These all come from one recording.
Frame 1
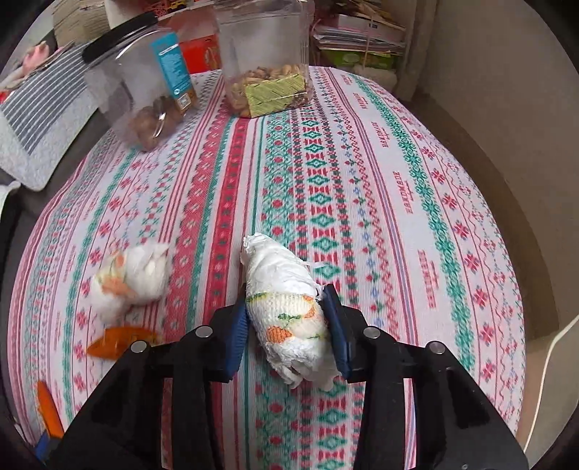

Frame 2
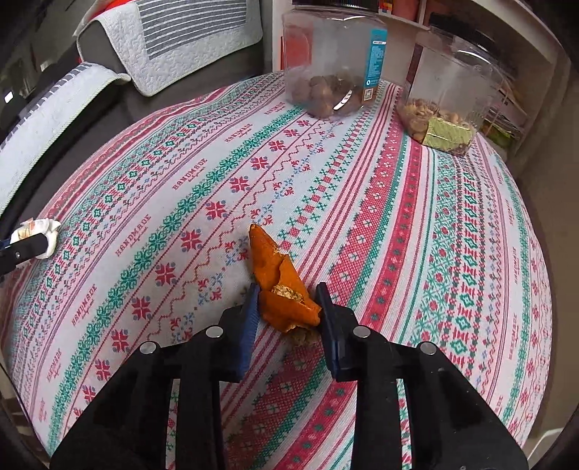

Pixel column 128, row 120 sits 0.432m from the camera.
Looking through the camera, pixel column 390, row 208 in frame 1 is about 0.150m away.
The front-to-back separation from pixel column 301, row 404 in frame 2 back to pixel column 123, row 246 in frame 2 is 0.047m.
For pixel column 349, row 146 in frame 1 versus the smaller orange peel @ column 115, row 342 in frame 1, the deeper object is pixel column 349, row 146 in frame 1.
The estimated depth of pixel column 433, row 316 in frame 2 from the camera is 0.122m.
